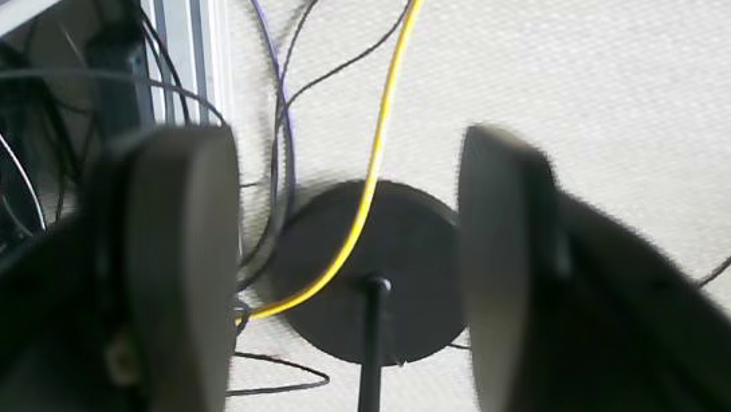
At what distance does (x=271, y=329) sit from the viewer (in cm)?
82.1

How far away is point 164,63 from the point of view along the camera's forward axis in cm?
61.0

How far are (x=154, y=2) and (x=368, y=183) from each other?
0.814ft

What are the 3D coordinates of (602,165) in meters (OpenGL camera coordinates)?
(0.226, 0.038, -0.710)

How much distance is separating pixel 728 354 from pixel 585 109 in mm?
643

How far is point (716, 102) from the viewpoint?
674 millimetres

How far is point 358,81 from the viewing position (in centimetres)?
68.0

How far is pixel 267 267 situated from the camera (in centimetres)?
74.1

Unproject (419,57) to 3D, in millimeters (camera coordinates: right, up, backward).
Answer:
(48, 134, -666)

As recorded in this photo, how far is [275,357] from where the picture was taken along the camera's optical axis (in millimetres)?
843

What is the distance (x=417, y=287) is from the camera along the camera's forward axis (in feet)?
2.435

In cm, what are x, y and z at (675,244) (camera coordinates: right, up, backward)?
(31.2, -4.0, -75.0)

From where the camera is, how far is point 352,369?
2.774ft

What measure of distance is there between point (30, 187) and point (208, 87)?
17.7 cm

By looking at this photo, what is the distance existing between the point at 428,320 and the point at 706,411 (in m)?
0.705

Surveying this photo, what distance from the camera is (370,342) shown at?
0.705m
